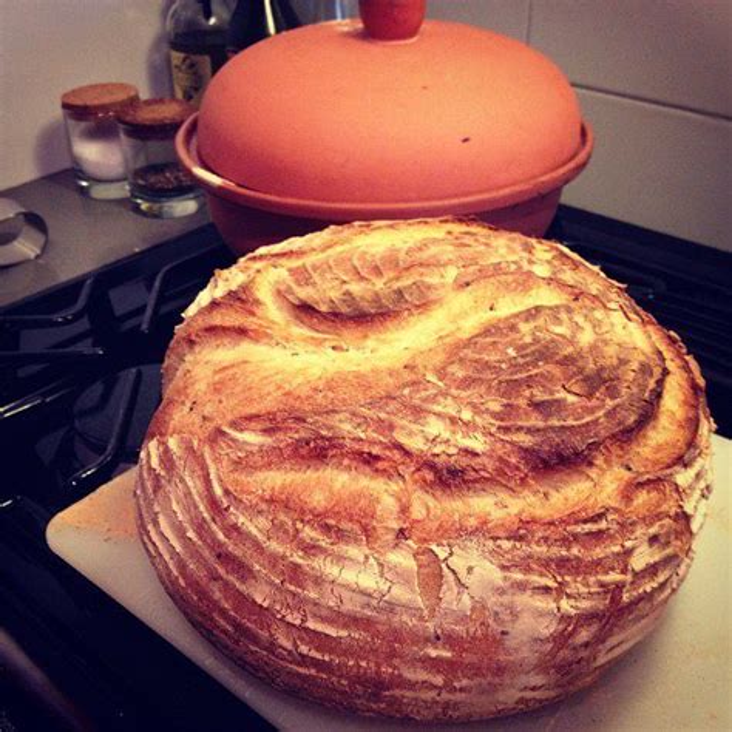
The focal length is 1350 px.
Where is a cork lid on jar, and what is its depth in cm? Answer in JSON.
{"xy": [99, 99], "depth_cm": 109.5}
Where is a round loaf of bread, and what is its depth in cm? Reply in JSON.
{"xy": [423, 470], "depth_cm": 69.5}
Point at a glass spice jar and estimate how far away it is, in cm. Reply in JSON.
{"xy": [158, 158], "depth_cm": 110.3}
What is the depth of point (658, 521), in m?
0.694
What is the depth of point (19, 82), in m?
1.132
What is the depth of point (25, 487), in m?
0.834
